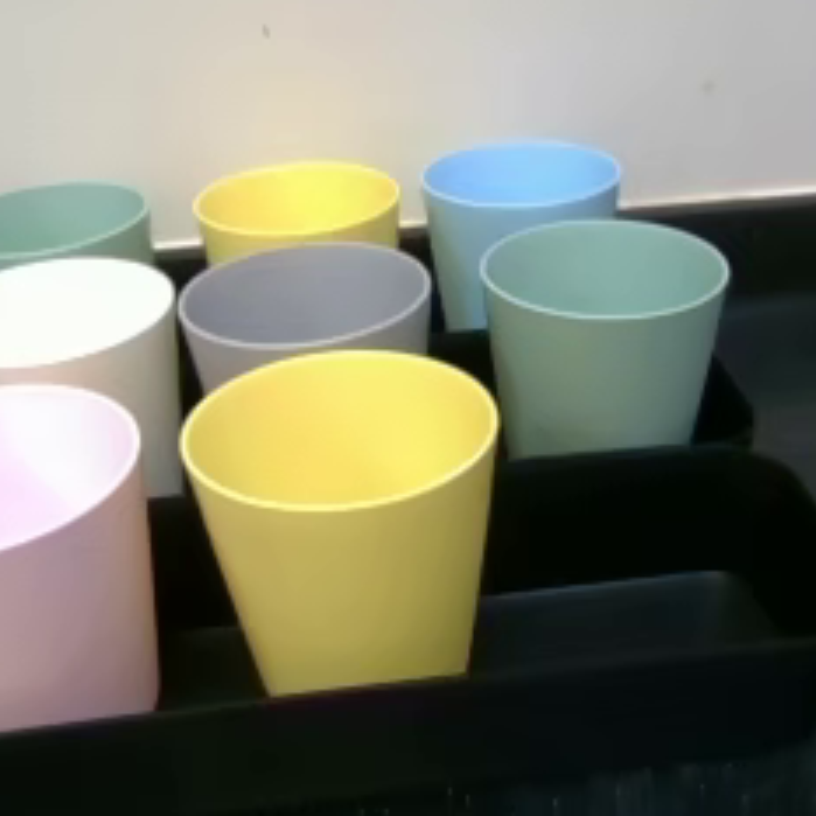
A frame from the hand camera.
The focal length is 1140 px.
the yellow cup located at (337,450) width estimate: 63mm
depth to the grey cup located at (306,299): 369mm
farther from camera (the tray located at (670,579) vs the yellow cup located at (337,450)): the tray
